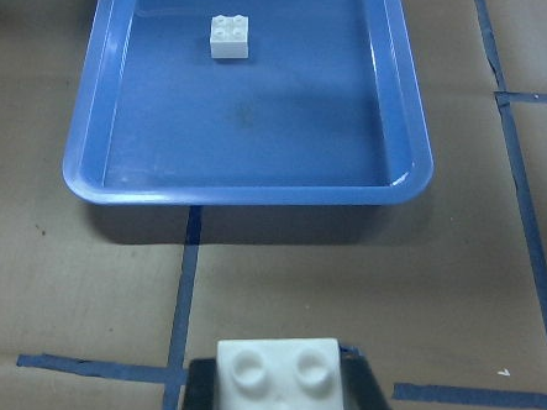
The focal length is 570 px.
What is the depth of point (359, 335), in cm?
36.7
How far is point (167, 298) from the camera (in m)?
0.39
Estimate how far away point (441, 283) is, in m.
0.38
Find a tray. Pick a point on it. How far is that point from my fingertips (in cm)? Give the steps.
Where the fingertips would meet: pixel (278, 394), depth ~ 16.0 cm
Tray: pixel (311, 120), depth ~ 46.6 cm
Forward = object depth - fingertip depth = 46.6 - 16.0 = 30.6 cm
Right of the fingertips ~ 5.0 cm
Down from the fingertips ~ -11.2 cm
Total distance = sqrt(forward**2 + right**2 + down**2) = sqrt(30.6**2 + 5.0**2 + (-11.2)**2) = 33.0 cm
